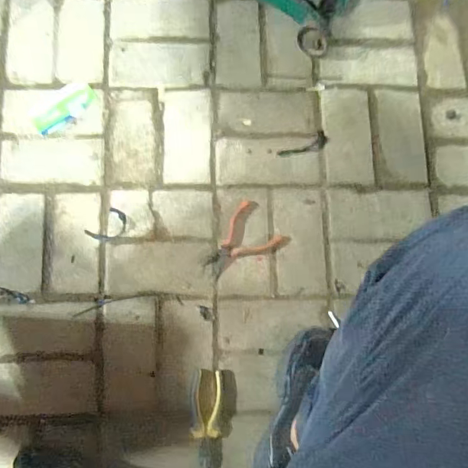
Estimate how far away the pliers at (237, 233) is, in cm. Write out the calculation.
Opposite edges: (203, 265), (290, 238)
Real span across the line of sight ≈ 15.9 cm
Apparent span = √((290 − 203)² + (265 − 238)²) = 91 px
Focal length ≈ 410 px
Distance from the camera = focal length × real span ÷ apparent span = 410 × 15.9 ÷ 91 = 71.6 cm
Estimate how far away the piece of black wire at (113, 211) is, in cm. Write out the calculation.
Opposite edges: (94, 239), (124, 213)
Real span across the line of sight ≈ 7.0 cm
Apparent span = √((124 − 94)² + (239 − 213)²) = 40 px
Distance from the camera = focal length × real span ÷ apparent span = 410 × 7.0 ÷ 40 = 71.8 cm
